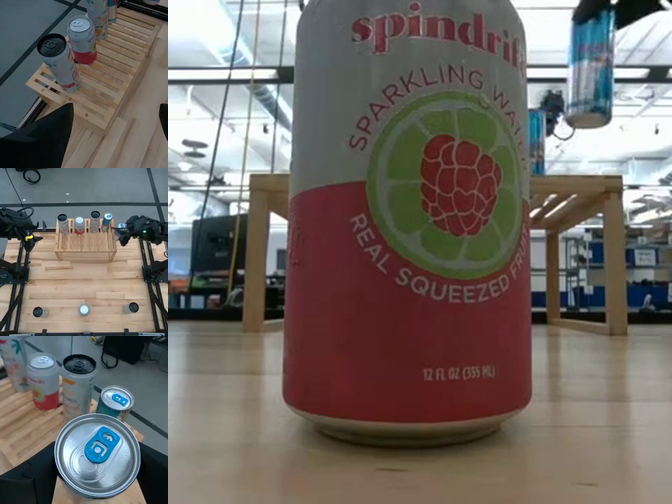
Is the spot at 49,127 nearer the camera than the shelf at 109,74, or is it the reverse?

spot at 49,127

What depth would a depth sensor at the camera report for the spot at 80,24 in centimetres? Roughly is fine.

35

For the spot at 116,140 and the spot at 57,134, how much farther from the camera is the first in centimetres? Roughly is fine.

41

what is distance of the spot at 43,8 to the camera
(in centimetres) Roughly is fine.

221

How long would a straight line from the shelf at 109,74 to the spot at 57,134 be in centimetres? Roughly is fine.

35

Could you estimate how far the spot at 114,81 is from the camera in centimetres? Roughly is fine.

40

